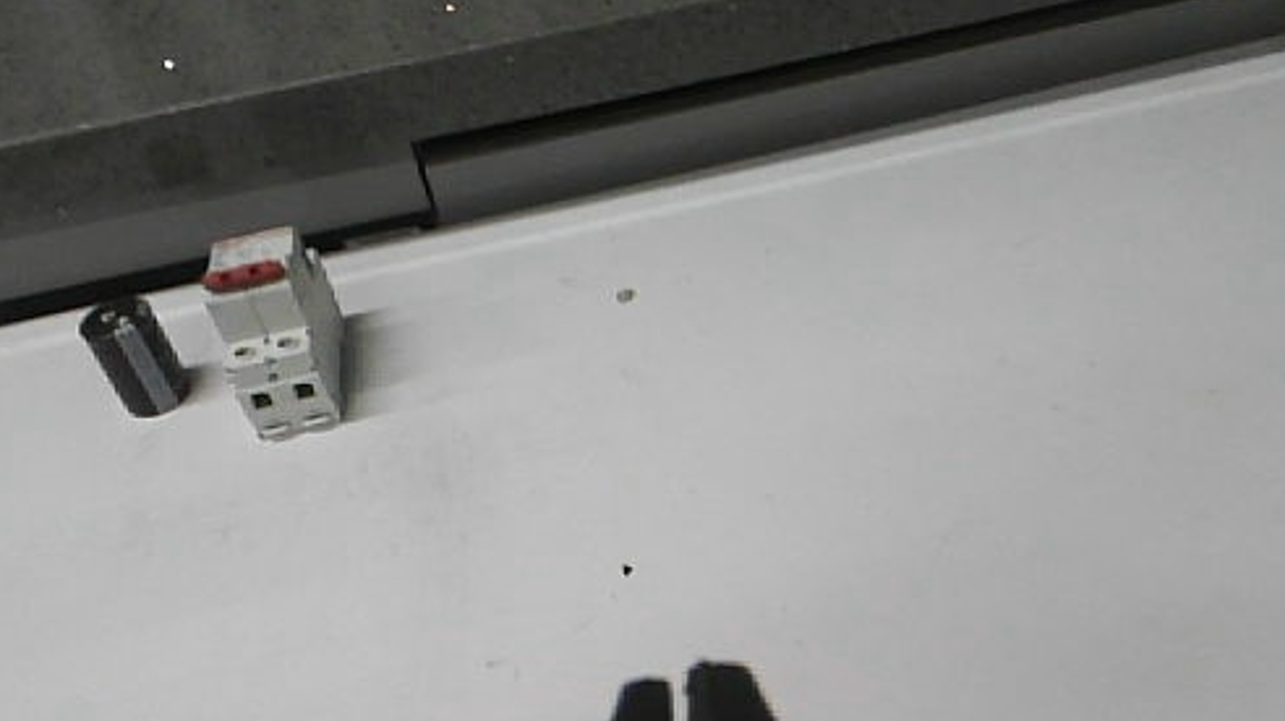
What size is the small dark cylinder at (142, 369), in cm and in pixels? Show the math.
Physical size: about 5.1 cm
Edges: (107, 304), (165, 412)
Apparent size = sqrt((165 - 107)^2 + (412 - 304)^2) = 123 px
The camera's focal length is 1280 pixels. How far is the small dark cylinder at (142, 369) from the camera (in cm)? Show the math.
Depth = focal length * physical size / apparent size = 1280 * 5.1 / 123 = 53.1 cm
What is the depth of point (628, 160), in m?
0.646
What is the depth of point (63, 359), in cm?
60.6
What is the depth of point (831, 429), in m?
0.496
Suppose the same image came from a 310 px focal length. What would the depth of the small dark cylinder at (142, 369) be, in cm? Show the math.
Depth = focal length * physical size / apparent size = 310 * 5.1 / 123 = 12.9 cm
